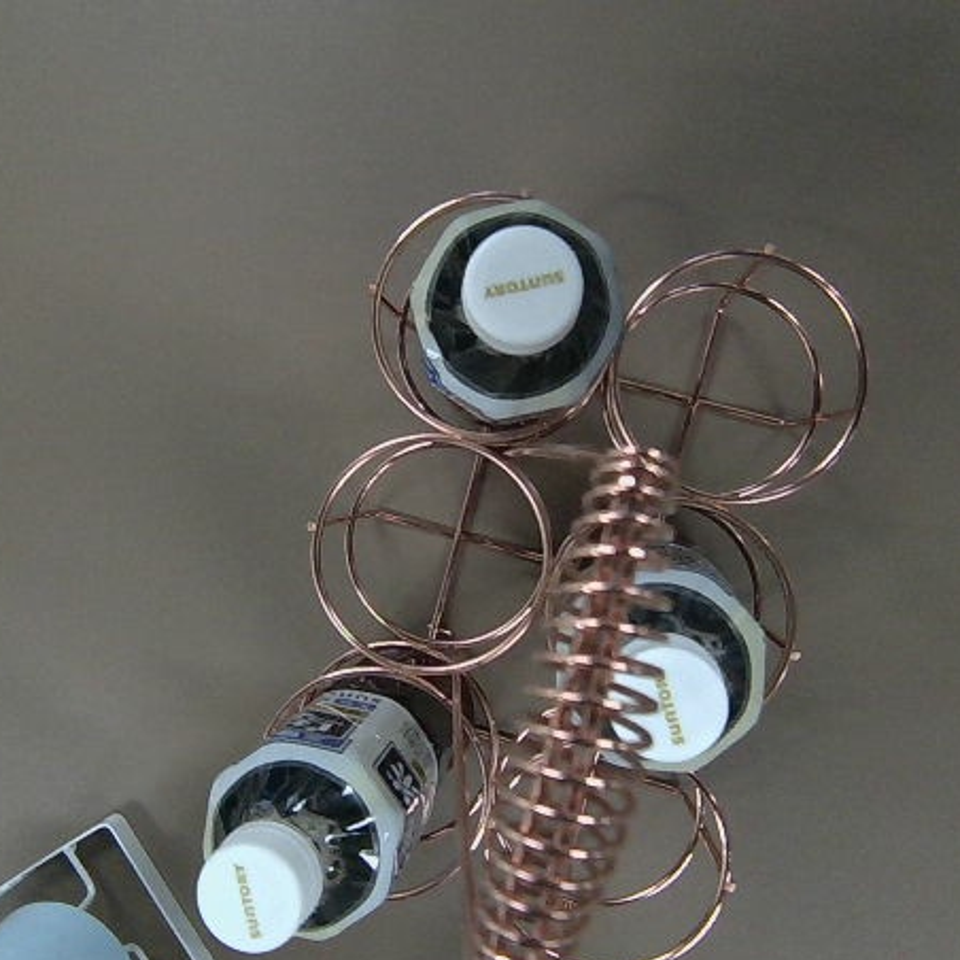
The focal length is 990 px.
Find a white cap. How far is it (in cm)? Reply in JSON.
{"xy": [262, 880], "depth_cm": 29.7}
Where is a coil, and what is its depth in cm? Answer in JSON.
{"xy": [559, 812], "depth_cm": 28.9}
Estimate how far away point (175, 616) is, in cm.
48.8
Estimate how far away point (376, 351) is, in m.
0.462
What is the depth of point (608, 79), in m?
0.452
